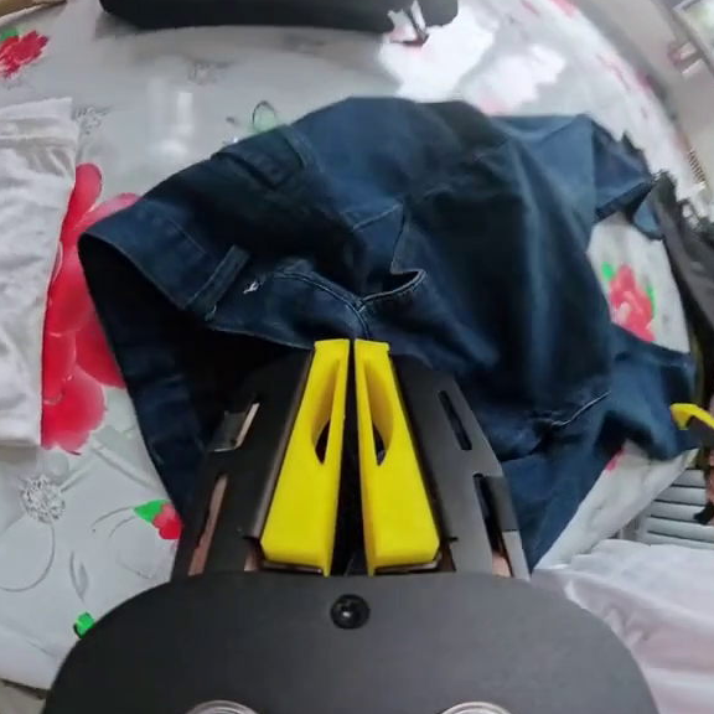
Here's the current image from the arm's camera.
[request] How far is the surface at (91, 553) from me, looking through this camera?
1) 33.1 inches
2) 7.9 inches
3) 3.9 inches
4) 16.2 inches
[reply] 2
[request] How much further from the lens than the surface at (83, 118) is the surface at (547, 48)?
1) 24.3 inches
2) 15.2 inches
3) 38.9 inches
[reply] 2
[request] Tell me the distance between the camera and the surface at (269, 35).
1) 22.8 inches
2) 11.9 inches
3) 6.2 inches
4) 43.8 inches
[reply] 2
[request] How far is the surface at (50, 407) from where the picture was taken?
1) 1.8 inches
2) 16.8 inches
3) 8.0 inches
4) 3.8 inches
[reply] 3
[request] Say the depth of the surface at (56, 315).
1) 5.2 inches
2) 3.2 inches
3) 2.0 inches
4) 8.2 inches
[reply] 4
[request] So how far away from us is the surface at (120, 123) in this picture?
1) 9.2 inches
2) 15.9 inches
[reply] 1
